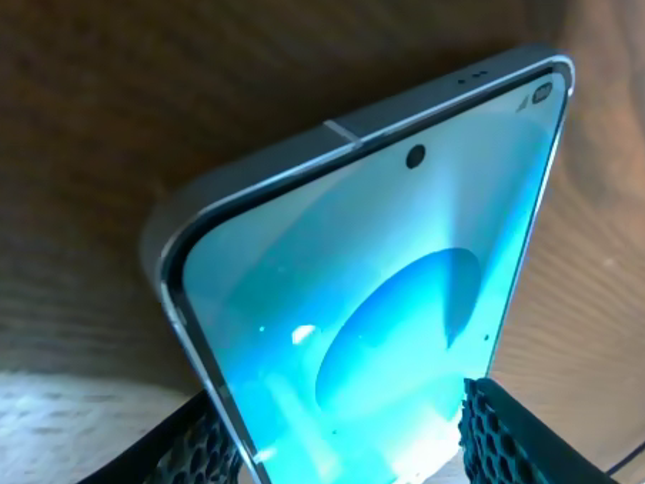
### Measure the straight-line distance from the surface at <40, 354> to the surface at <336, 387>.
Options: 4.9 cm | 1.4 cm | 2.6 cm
4.9 cm

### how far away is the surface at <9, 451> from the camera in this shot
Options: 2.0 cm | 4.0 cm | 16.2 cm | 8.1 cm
8.1 cm

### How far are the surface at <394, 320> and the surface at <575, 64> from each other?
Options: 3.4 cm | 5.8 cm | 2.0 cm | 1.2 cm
5.8 cm

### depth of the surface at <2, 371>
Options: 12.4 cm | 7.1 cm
7.1 cm

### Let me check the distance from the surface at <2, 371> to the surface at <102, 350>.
1.3 cm

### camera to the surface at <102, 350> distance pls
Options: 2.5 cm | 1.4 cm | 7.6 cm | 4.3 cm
7.6 cm

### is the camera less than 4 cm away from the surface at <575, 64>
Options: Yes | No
No

